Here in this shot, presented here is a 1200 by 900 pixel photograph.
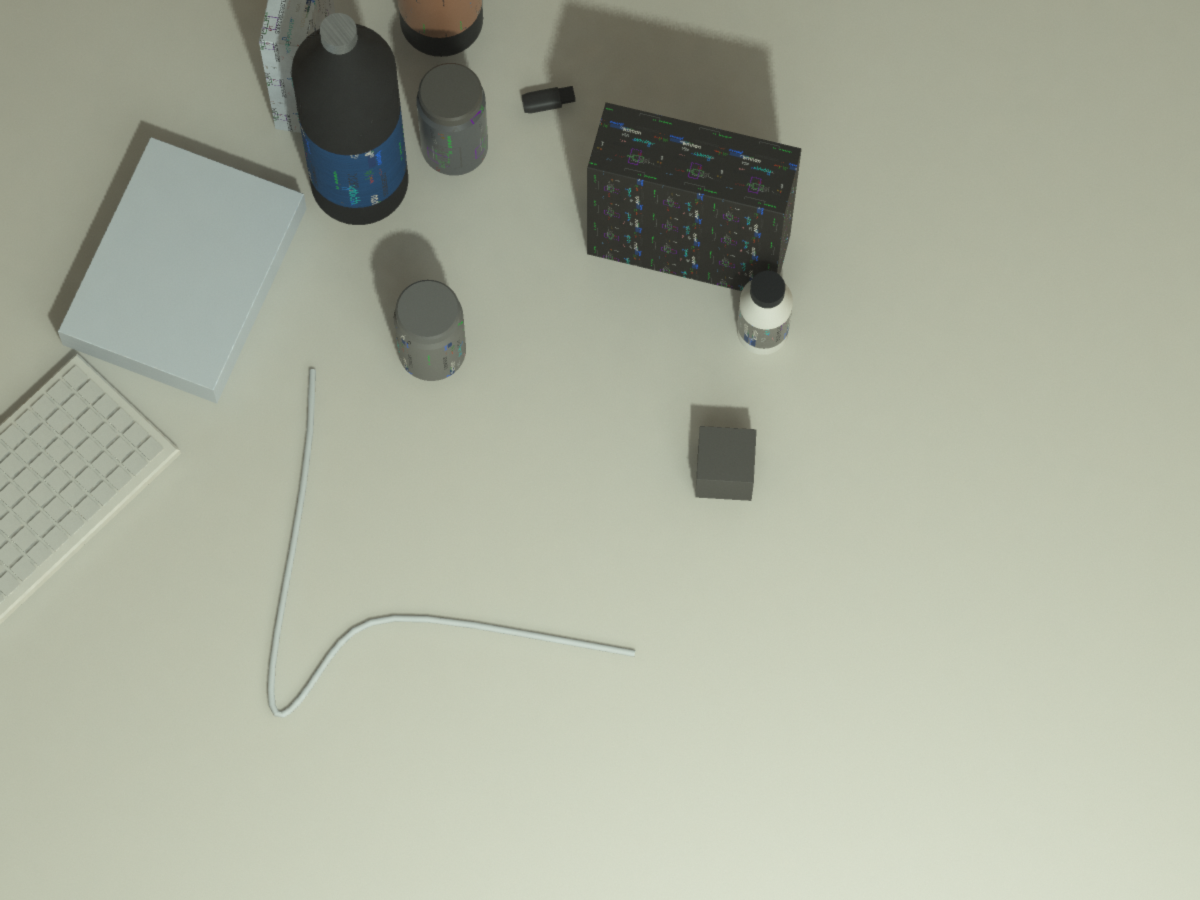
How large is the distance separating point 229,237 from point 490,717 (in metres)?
0.49

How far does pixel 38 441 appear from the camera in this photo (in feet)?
10.92

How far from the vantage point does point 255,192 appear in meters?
3.39

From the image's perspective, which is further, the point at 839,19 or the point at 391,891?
the point at 839,19

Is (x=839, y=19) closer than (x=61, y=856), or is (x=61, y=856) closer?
(x=61, y=856)

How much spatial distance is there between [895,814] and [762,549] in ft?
0.85

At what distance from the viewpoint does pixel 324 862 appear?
3225mm

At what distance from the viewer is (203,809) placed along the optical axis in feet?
10.63

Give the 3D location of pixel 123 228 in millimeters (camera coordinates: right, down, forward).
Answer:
(-420, -195, 3376)

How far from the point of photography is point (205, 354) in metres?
3.34

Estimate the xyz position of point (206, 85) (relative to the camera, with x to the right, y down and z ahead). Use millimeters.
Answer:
(-356, -330, 3461)

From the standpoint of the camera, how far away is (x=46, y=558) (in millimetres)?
3295

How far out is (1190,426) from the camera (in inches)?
132.11

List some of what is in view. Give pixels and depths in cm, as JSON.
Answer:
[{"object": "bottle", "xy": [351, 121], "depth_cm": 320.4}, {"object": "box", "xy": [689, 198], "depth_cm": 323.0}]

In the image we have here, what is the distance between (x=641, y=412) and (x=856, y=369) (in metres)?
0.19

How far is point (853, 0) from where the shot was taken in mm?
3490

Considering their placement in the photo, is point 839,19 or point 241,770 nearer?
point 241,770

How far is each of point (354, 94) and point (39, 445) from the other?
0.43m
